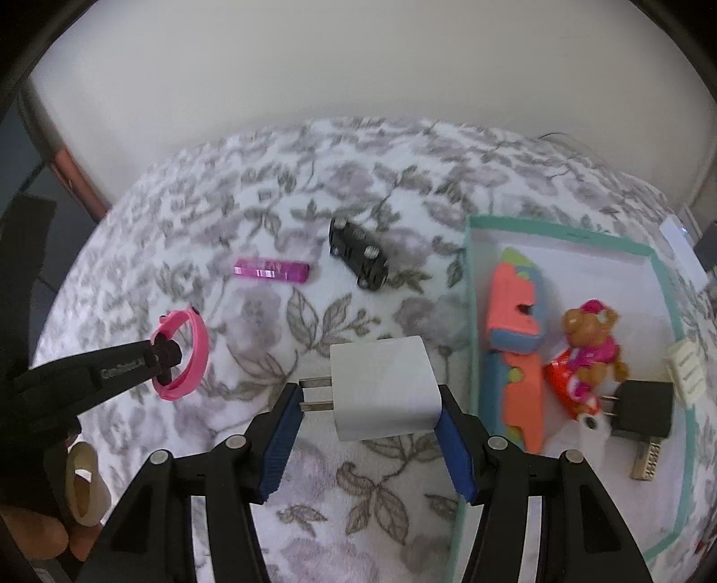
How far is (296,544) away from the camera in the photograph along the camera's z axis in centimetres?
13.6

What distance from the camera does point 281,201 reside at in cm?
29.1

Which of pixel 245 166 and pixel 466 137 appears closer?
pixel 466 137

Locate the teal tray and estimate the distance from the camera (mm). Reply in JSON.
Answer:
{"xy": [468, 251], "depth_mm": 186}

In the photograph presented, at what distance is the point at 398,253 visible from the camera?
0.230 m

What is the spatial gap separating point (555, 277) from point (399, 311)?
0.461 feet

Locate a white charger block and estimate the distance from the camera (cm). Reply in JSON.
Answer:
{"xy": [381, 386], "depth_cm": 10.0}

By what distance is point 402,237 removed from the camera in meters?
0.237

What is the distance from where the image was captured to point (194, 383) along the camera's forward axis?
157mm

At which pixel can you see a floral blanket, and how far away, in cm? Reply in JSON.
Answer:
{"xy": [368, 493], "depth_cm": 15.0}

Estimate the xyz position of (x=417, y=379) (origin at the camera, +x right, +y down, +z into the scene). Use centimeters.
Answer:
(2.1, 2.4, 10.3)

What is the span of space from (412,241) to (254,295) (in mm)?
148

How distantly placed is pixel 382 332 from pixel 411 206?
0.450 ft

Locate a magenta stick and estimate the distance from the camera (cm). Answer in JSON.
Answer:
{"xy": [271, 269], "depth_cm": 23.0}

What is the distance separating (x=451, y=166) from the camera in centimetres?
27.8

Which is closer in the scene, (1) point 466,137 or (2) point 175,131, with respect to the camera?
(1) point 466,137

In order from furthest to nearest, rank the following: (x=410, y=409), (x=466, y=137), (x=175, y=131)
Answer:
(x=175, y=131) > (x=466, y=137) > (x=410, y=409)

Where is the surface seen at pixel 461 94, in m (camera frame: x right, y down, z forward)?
(0.154, -0.346, 0.307)

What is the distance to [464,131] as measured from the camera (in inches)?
12.53

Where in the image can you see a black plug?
(643,408)

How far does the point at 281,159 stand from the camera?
1.128 feet

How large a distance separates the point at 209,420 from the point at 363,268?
0.173 meters

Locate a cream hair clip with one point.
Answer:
[686, 372]
